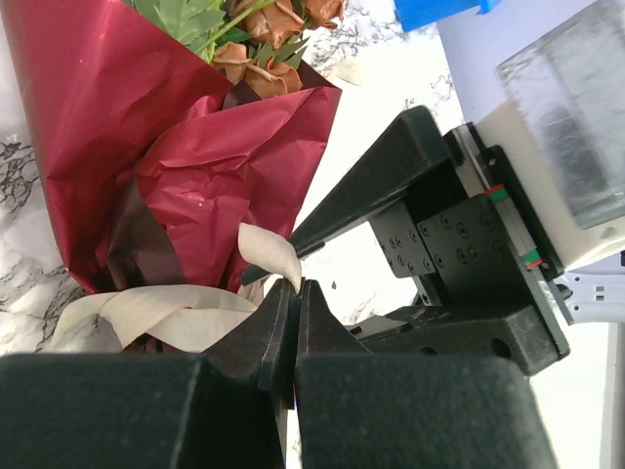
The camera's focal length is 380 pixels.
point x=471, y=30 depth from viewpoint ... 606 mm.
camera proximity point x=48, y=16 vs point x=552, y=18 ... Point x=48, y=16.
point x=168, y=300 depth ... 203 mm.
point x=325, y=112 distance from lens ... 270 mm.
